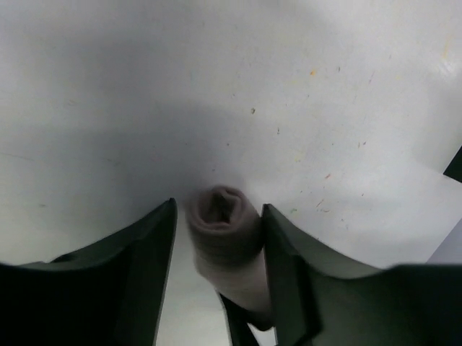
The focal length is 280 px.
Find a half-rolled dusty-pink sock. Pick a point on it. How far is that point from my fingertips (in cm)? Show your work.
Where the fingertips would meet: pixel (218, 208), depth ≈ 14.9 cm
Half-rolled dusty-pink sock: pixel (228, 207), depth ≈ 15.8 cm
Forward = object depth − fingertip depth = 15.8 − 14.9 = 0.9 cm
Right of the fingertips ≈ 0.5 cm
Down from the fingertips ≈ 0.0 cm
Total distance = √(forward² + right² + down²) = √(0.9² + 0.5² + 0.0²) = 1.0 cm
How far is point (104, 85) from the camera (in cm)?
11.2
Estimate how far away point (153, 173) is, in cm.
14.5
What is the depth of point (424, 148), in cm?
29.5
